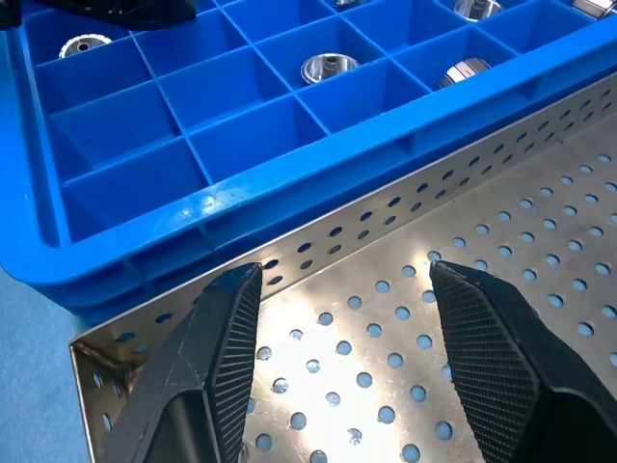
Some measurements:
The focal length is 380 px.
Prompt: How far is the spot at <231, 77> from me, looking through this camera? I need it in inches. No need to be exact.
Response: 9 inches

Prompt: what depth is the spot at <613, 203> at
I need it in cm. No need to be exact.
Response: 20 centimetres

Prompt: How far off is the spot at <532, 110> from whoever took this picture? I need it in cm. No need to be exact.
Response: 19 centimetres

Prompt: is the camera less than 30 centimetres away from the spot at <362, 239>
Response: Yes

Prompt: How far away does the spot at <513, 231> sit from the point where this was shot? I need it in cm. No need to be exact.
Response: 20 centimetres

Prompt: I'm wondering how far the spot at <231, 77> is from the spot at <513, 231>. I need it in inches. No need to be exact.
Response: 7 inches

